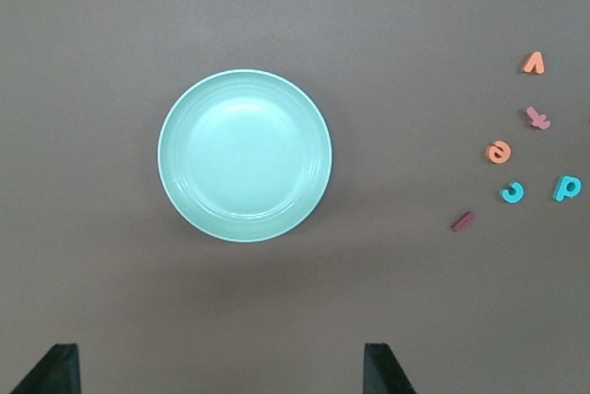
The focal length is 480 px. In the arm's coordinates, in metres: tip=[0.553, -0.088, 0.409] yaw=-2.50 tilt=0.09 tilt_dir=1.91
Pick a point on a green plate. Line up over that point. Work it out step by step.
Green plate: pixel (246, 155)
Going straight down, the gripper lands at: (253, 165)
Error right in the image ≈ -0.008 m
Error up in the image ≈ 0.011 m
Image right, in the arm's axes = (cos(yaw), sin(yaw)) = (cos(-2.50), sin(-2.50)) = (-0.801, -0.598)
Image up, in the arm's axes = (-sin(yaw), cos(yaw)) = (0.598, -0.801)
Move = error right × image right + error up × image up = -0.008 × (-0.801, -0.598) + 0.011 × (0.598, -0.801) = (0.013, -0.004) m
Target = tip + move = (0.553, -0.088) + (0.013, -0.004) = (0.566, -0.092) m
Length of the move = √(0.013² + (-0.004)²) = 0.014 m
Already lined up (within 0.02 m)? 0.014 < 0.02, so yes
